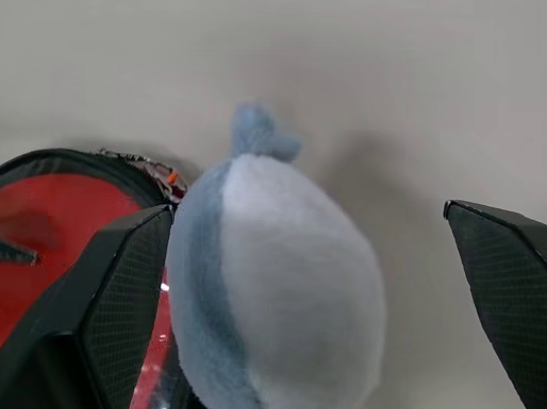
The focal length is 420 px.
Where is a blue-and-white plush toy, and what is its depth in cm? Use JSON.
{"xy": [277, 304], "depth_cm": 9.3}
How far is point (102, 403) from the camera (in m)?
0.065
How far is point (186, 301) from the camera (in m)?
0.101
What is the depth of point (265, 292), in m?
0.094
